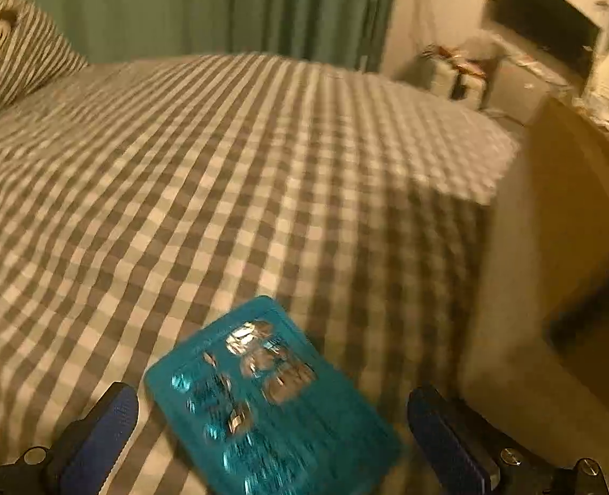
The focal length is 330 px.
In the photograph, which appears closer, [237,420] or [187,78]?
[237,420]

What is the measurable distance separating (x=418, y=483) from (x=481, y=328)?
0.222 feet

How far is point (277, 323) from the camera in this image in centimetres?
14.1

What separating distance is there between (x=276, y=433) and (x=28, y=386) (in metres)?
0.12

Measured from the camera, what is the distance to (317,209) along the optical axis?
199 millimetres

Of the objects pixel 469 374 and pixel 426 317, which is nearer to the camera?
pixel 469 374

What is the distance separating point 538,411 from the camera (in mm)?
83

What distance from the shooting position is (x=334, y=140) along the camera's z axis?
0.26 metres

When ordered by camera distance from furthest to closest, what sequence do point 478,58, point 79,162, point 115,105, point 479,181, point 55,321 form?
point 478,58
point 115,105
point 479,181
point 79,162
point 55,321

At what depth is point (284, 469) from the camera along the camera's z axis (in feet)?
0.32

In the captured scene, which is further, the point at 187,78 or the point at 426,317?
the point at 187,78

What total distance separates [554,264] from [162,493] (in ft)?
0.52

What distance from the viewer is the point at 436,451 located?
0.264ft

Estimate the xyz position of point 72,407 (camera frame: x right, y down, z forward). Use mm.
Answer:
(-98, 65, 102)

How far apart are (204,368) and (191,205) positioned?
0.335 ft

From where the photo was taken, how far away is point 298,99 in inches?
11.99

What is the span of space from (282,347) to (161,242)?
0.288ft

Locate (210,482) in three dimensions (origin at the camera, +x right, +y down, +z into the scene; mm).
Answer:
(-32, 83, 93)

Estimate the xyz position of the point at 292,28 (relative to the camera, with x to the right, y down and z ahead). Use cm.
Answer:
(-3.2, -132.2, 166.0)

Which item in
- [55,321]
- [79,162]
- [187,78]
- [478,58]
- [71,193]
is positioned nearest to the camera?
[55,321]

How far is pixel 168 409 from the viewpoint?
10.9 centimetres

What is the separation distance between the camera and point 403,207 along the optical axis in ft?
0.69

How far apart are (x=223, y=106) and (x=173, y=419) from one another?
0.876 ft
